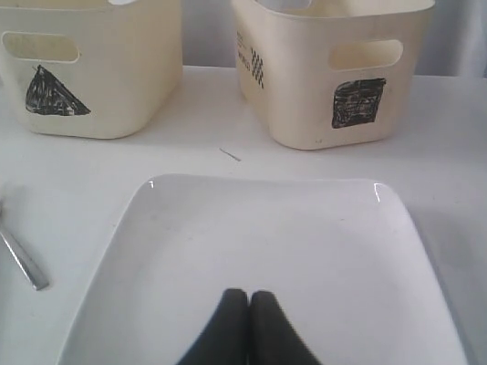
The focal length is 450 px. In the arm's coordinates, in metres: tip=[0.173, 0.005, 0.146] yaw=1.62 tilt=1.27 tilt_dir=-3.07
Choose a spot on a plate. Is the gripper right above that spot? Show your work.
Plate: pixel (322, 255)
Spot straight below the gripper: below the image
Offset right in the image ≈ 0.057 m
Offset up in the image ≈ 0.192 m
Image right, in the arm's axes = (cos(yaw), sin(yaw)) = (cos(1.62), sin(1.62)) = (-0.049, 0.999)
Image up, in the arm's axes = (-sin(yaw), cos(yaw)) = (-0.999, -0.049)
Move = offset right * image right + offset up * image up = 0.057 * (-0.049, 0.999) + 0.192 * (-0.999, -0.049) = (-0.195, 0.048) m
New position = tip + move = (0.173, 0.005) + (-0.195, 0.048) = (-0.022, 0.053) m
Length of the move = sqrt((-0.195)^2 + 0.048^2) = 0.201 m
Lined up (within 0.02 m)? 0.201 >= 0.02, so no
